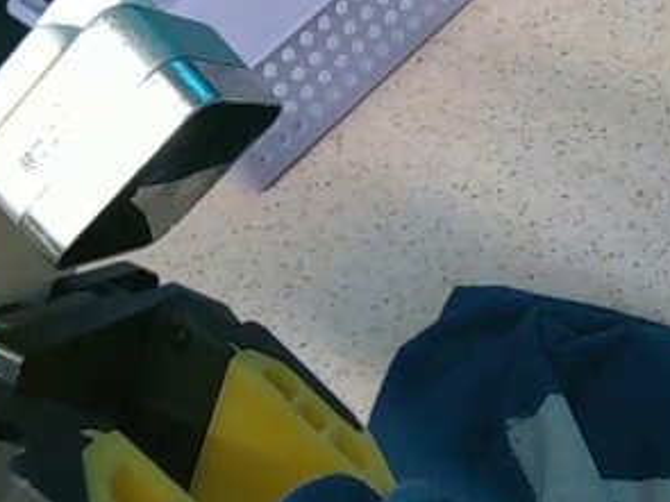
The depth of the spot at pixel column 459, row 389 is 0.381 m.
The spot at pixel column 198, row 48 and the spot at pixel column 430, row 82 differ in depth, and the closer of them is the spot at pixel column 198, row 48.
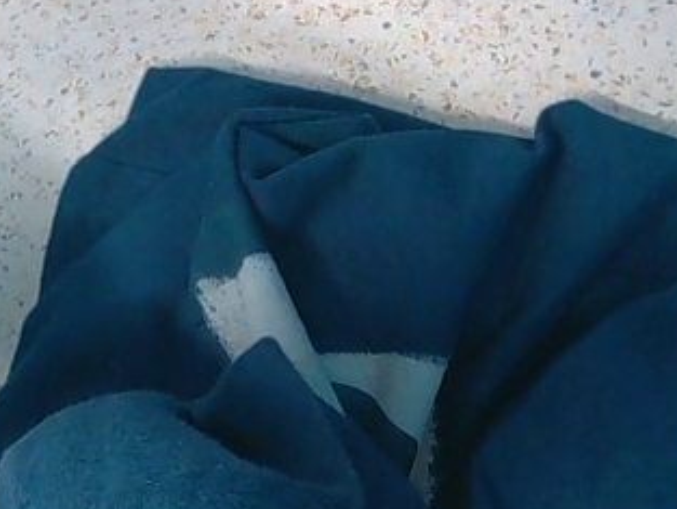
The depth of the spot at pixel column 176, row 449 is 0.102 m.
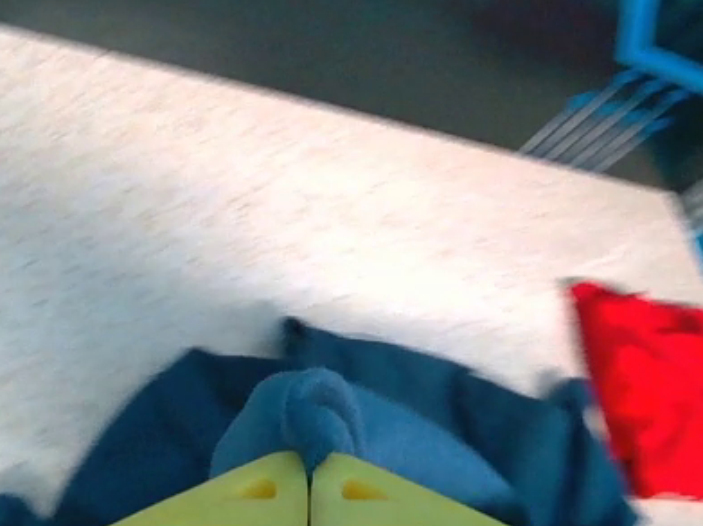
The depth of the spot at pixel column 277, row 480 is 0.082 m.
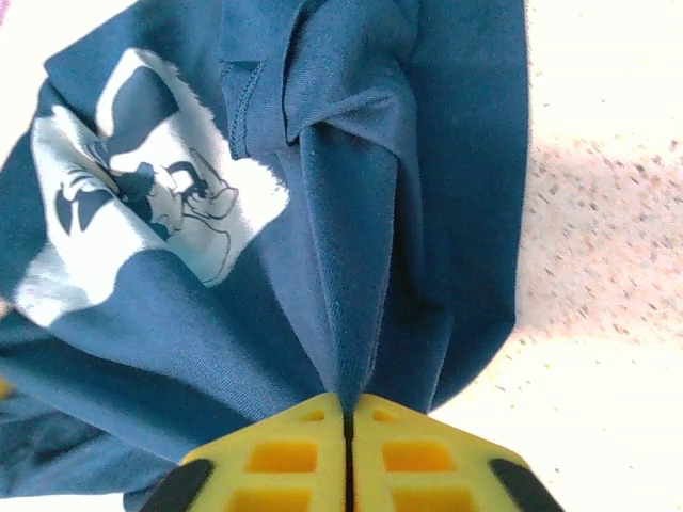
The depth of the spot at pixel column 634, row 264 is 0.174 m.
